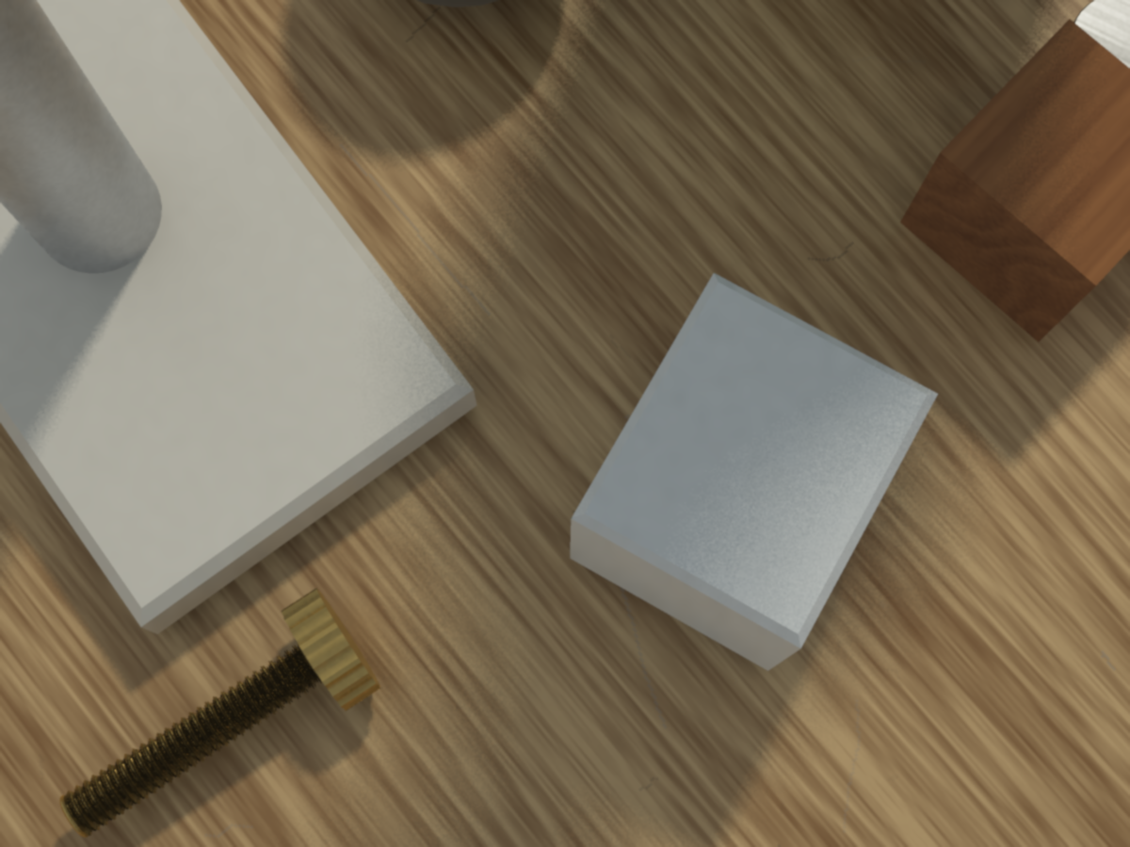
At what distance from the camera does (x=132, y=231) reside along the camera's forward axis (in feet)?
0.875

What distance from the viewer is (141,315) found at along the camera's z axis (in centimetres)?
27.3

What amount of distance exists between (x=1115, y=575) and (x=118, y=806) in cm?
16.7

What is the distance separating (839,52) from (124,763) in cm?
17.4

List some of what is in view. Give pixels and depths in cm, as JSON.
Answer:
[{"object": "bolt", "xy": [231, 714], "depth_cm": 26.1}]

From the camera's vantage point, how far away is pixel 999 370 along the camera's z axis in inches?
11.27

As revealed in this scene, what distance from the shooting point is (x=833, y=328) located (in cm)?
28.8

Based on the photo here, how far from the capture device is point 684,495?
23.9 cm

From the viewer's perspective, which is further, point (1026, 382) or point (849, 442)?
point (1026, 382)

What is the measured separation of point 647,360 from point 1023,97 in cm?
7.5

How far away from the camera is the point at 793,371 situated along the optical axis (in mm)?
243

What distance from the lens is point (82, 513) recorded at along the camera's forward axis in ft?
0.870

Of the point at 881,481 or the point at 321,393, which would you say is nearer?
the point at 881,481

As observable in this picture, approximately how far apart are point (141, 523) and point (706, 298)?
0.097 meters

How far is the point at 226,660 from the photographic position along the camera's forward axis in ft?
0.901

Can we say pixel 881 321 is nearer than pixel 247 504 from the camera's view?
No

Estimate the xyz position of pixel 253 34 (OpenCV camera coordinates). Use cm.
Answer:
(-5.6, -7.1, 30.0)

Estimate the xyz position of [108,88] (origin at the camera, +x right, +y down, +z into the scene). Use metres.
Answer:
(-0.078, -0.057, 0.282)
